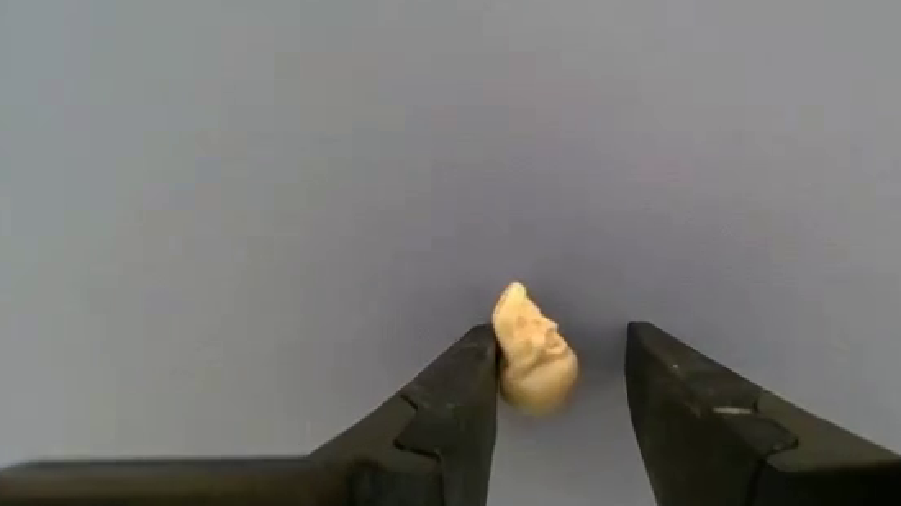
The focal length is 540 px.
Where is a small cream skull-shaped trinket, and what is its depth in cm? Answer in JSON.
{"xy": [534, 351], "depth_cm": 9.9}
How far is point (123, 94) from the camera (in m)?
0.103
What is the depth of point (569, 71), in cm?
10.0
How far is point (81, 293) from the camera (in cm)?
11.0
